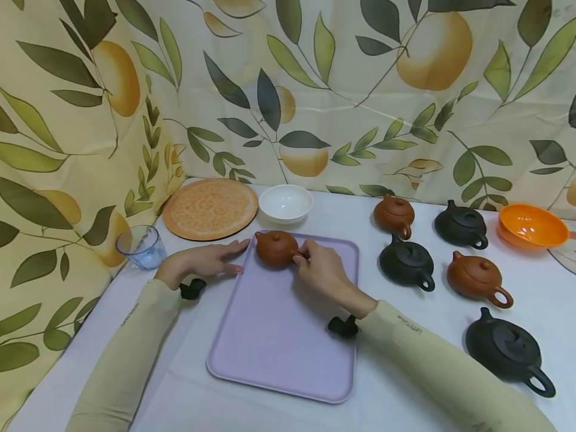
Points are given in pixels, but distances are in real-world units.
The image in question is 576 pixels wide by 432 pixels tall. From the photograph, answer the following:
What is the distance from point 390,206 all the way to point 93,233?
0.53 m

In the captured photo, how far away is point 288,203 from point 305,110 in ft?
0.67

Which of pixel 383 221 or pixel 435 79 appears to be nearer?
pixel 435 79

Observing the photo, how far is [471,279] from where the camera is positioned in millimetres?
478

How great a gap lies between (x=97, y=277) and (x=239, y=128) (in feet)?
1.31

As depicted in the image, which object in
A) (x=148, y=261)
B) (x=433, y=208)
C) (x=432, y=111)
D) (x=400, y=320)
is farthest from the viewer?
(x=433, y=208)

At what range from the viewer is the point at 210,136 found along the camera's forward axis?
61.9cm

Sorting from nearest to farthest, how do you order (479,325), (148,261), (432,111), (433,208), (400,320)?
1. (400,320)
2. (479,325)
3. (432,111)
4. (148,261)
5. (433,208)

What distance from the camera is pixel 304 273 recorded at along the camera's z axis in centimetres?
45.6

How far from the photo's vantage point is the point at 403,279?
508 millimetres

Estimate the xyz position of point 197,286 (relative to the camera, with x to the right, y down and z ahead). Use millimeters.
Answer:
(-152, 131, 481)

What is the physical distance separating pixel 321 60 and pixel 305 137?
161mm

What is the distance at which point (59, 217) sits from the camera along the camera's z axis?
39.8cm

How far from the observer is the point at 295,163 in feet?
2.06

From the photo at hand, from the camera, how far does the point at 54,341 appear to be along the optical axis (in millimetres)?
406

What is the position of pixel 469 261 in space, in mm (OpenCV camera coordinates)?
(300, 83, 480)

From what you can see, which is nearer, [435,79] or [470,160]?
[435,79]

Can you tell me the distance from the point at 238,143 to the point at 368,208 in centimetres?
33.0

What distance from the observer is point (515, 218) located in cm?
57.1

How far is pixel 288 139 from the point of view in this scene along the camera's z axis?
0.59 m

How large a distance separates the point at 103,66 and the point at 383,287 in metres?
0.57

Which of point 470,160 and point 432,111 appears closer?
point 432,111

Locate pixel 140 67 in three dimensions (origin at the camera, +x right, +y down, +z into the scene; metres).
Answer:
(-0.259, -0.290, 0.501)
